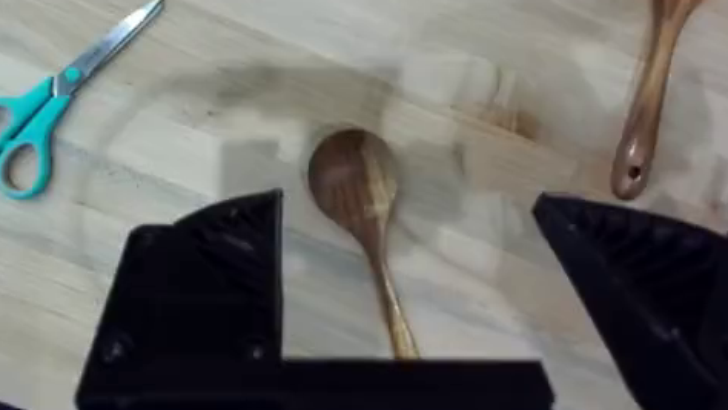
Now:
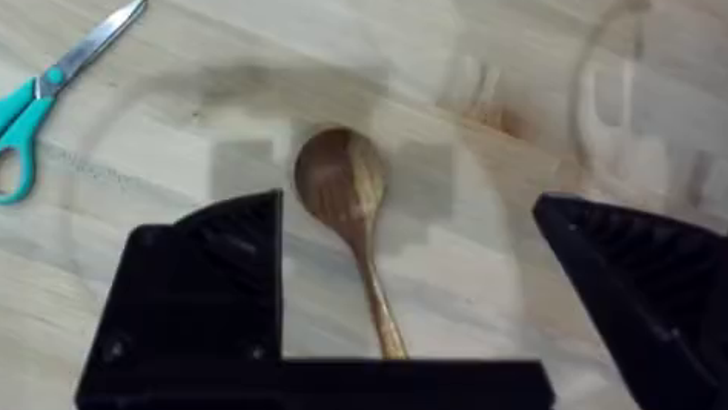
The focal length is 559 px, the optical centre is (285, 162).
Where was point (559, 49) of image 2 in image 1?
[576, 53]
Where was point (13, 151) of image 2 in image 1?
[30, 147]
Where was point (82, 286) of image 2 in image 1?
[94, 281]
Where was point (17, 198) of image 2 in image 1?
[33, 194]
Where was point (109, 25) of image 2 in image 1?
[126, 25]
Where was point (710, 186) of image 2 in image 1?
out of view
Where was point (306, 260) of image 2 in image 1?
[318, 259]
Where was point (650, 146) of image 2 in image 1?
[668, 151]
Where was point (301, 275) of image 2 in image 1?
[313, 275]
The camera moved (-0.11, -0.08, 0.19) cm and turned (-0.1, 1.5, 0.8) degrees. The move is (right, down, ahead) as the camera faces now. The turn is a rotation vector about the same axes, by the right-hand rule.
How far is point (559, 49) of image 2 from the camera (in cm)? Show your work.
In image 1: (576, 53)
Lens distortion: small
Corrected for the turn = (576, 53) rotated by (0.1, -1.5, -0.8) degrees = (556, 50)
Disparity in x = 556 - 559 = -3 px, too small to triangulate
Depth by eye ~ 44.9 cm
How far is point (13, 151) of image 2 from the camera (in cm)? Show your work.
In image 1: (30, 147)
Lens distortion: small
Corrected for the turn = (30, 147) rotated by (0.1, -1.5, -0.8) degrees = (12, 150)
Disparity in x = 12 - 13 = -1 px, too small to triangulate
Depth by eye ~ 43.6 cm
